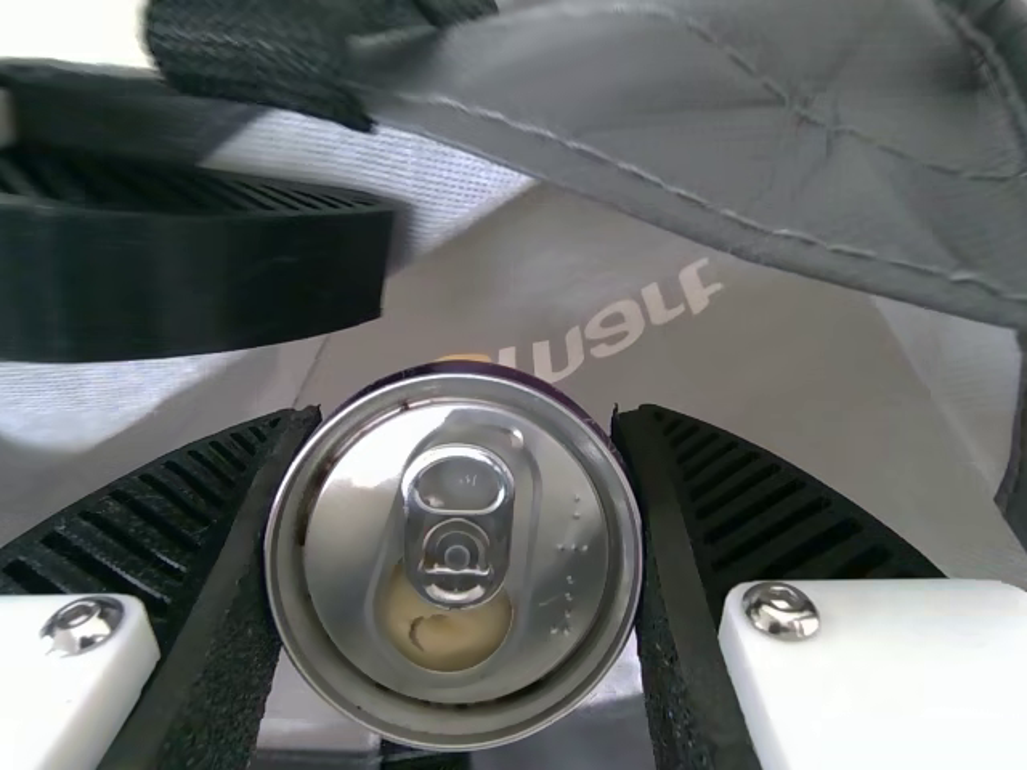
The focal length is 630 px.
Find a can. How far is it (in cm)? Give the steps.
Location: (454, 538)
Endpoints: (350, 716), (564, 396)
Size in the image = √((564 - 350)² + (716 - 396)²) = 385 px
True size ≈ 5.6 cm
Depth = focal length × true size / size in the image = 630 × 5.6 / 385 = 9.2 cm
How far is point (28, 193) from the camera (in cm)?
8.2
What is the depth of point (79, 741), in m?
0.055
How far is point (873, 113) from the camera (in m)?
0.076
